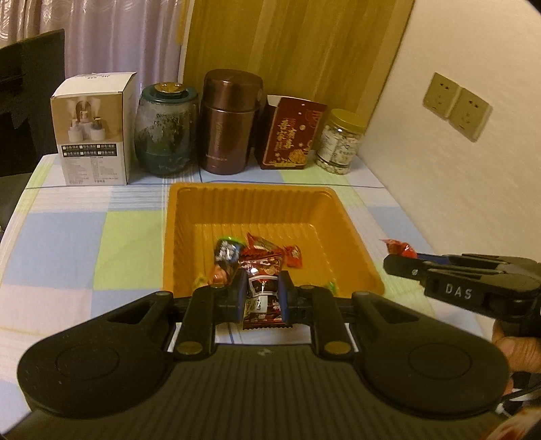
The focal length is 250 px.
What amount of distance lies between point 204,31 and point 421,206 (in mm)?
596

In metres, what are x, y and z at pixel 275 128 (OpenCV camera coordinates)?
(0.021, -0.166, 0.474)

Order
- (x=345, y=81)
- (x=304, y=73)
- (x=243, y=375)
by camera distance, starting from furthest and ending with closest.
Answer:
(x=345, y=81) > (x=304, y=73) > (x=243, y=375)

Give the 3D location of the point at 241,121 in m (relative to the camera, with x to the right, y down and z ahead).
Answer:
(-0.041, -0.168, 0.439)

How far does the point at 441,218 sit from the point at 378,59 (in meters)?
0.414

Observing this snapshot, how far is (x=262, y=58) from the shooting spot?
1.469ft

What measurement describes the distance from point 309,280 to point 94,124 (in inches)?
16.34

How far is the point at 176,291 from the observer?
0.246 metres

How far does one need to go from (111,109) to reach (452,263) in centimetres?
47.3

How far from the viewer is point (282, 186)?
405mm

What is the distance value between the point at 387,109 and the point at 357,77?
0.408 ft

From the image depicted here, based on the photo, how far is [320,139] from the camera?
591 mm

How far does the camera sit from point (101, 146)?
1.134 feet

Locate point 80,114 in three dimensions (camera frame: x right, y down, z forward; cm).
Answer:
(-28.6, -15.5, 29.5)

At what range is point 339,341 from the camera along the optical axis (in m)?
0.063

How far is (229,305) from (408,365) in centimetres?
7.1

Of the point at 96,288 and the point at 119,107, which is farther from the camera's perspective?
the point at 119,107

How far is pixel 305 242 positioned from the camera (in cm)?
41.6

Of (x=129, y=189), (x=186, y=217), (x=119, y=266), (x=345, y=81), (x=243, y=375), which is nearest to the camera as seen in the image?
(x=243, y=375)

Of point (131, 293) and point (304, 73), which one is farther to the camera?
point (304, 73)

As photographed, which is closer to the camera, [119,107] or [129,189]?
[119,107]

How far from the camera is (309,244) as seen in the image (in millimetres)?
414

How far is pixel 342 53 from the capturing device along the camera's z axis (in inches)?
18.70
